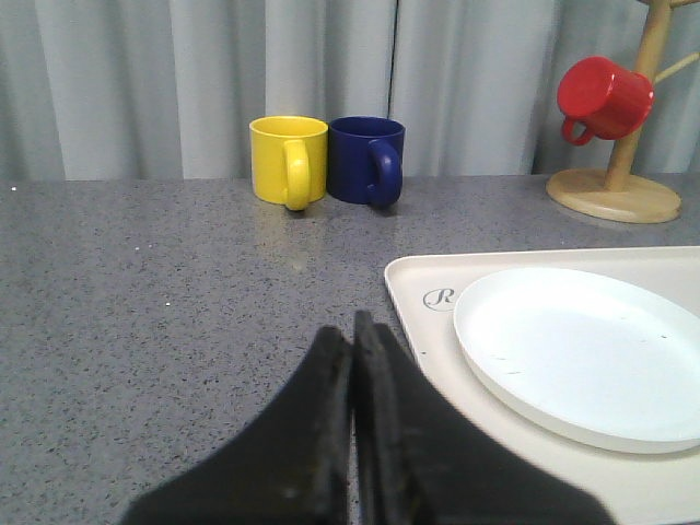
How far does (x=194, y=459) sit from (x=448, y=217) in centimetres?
39.3

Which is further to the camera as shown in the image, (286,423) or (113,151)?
(113,151)

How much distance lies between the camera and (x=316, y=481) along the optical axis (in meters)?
0.063

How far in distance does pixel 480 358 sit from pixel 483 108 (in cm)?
41.0

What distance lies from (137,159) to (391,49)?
0.343 meters

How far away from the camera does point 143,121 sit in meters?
0.666

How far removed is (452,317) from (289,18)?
39.1 cm

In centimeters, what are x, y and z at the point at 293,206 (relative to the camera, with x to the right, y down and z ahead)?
(-6.2, -3.5, 58.1)

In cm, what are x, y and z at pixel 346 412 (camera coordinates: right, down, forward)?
(-0.1, 3.2, 10.0)

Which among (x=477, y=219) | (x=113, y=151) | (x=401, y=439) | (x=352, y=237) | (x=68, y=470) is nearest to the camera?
(x=401, y=439)

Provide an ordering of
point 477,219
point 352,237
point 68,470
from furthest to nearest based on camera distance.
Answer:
point 477,219, point 352,237, point 68,470

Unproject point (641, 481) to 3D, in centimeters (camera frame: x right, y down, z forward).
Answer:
(15.7, 13.2, 29.2)

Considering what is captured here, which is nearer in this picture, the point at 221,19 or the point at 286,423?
the point at 286,423

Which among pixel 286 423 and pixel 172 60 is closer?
pixel 286 423

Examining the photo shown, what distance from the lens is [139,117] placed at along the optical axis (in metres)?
0.662

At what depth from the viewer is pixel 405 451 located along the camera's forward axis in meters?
0.070

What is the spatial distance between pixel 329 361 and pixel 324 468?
0.115 feet

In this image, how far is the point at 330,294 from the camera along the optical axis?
44.9cm

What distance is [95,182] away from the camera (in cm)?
65.5

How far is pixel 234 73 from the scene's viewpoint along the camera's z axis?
0.644 meters

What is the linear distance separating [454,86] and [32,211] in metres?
0.508

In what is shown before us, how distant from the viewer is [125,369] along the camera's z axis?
1.173 feet

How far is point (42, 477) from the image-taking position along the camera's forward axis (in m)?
0.281
